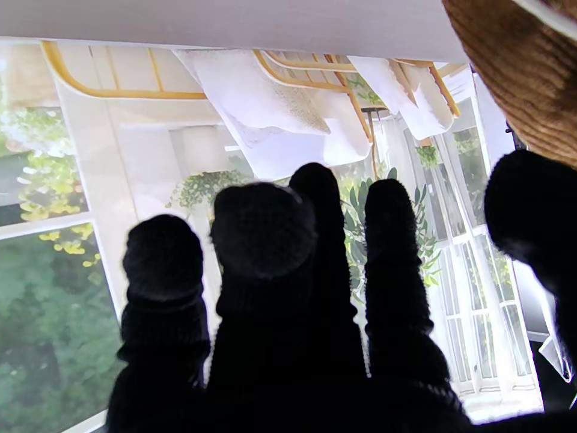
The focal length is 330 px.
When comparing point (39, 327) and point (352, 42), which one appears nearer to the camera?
point (39, 327)

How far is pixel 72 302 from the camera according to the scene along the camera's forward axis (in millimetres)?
358

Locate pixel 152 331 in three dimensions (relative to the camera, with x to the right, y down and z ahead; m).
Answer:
(-0.036, 0.030, 0.088)

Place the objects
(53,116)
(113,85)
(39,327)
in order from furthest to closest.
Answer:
(113,85) → (53,116) → (39,327)

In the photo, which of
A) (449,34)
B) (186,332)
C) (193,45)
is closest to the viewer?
(186,332)

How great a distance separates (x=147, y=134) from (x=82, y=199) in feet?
0.37

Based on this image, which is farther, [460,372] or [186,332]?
[460,372]

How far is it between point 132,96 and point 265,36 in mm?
208

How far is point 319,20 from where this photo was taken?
47.5 cm

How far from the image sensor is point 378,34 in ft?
1.87

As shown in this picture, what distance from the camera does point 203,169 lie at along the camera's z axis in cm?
46.1

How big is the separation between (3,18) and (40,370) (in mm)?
352

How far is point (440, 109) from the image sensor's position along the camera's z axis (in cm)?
87.4

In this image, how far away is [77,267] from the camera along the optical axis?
365 millimetres

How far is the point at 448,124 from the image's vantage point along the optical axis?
0.89 m

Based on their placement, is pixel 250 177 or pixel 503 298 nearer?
pixel 250 177

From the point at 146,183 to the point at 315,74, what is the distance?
37.0 centimetres

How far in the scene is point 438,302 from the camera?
79.6cm

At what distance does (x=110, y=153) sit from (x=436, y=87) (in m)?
0.84

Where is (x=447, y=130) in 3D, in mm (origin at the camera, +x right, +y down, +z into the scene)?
(438, -238, 885)

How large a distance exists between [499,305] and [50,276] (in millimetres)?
1094

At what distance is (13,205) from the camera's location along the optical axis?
0.34 m

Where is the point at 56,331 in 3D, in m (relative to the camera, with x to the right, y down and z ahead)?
(-0.240, 0.119, 0.347)
